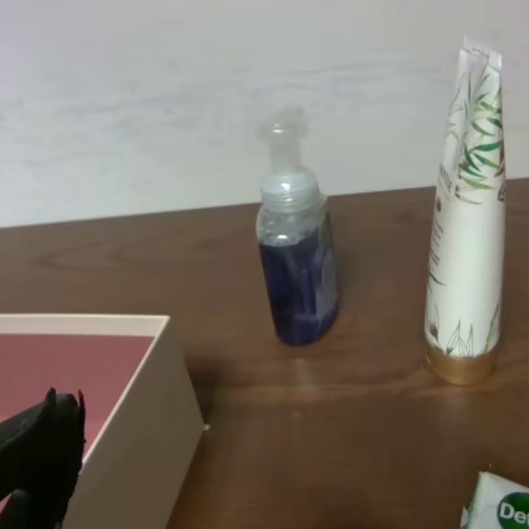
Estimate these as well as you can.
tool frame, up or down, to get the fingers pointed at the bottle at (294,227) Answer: Down.
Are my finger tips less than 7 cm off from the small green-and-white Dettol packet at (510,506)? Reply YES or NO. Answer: NO.
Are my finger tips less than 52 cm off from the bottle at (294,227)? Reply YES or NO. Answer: YES.
